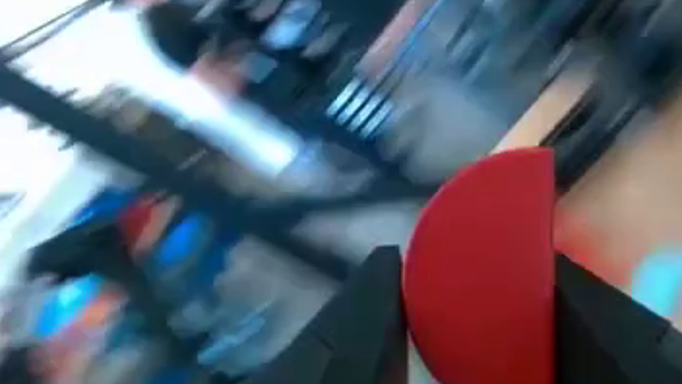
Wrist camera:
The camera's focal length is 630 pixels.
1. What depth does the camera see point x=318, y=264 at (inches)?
Roughly 25.7 inches.
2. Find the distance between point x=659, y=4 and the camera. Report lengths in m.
The camera is 0.514 meters from point x=659, y=4.
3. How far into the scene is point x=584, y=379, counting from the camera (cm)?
Around 7.2 centimeters.
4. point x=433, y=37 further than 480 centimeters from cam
no
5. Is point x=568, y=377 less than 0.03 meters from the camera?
no
